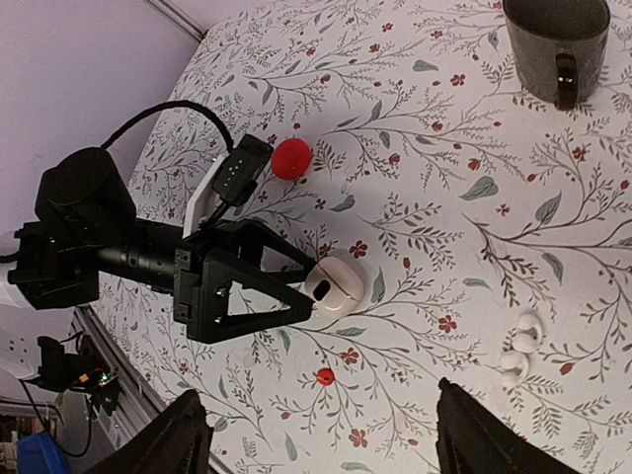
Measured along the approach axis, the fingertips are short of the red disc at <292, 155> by 30.1 cm.
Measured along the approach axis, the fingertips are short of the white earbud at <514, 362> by 7.7 cm.
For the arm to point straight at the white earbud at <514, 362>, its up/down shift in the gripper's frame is 7.8 cm down.
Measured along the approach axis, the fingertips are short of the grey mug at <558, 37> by 14.7 cm.
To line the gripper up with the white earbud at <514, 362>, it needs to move 13.8 cm right.
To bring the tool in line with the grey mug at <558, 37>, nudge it right.
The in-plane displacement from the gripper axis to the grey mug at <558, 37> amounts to 16.9 cm right and 14.2 cm up.
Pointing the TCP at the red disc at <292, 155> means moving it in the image up.
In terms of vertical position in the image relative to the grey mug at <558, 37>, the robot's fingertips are further down.
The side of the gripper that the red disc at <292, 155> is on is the left.
